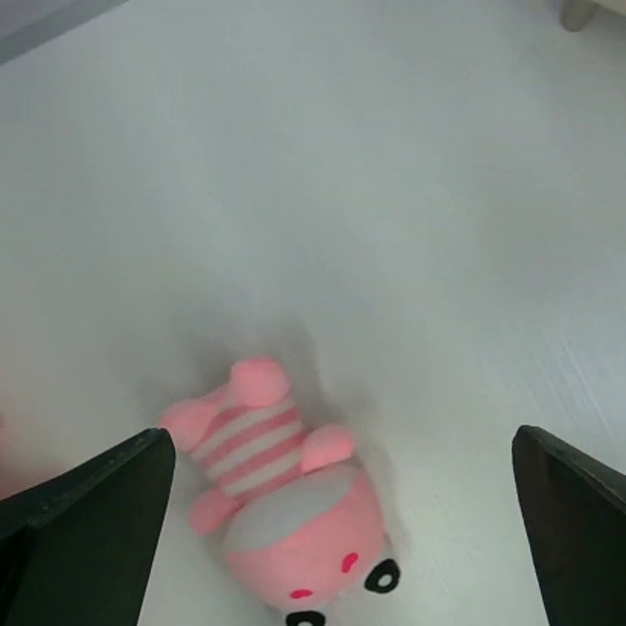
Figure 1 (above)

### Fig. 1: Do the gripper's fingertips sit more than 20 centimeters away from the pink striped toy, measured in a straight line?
yes

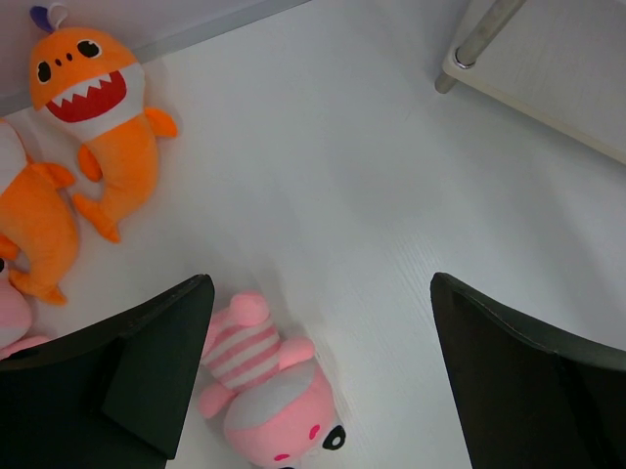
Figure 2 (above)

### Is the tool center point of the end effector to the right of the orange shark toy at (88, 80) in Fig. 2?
yes

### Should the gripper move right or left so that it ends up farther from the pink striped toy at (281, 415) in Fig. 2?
right

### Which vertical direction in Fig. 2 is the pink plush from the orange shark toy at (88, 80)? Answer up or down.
down

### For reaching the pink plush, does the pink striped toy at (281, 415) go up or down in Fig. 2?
up

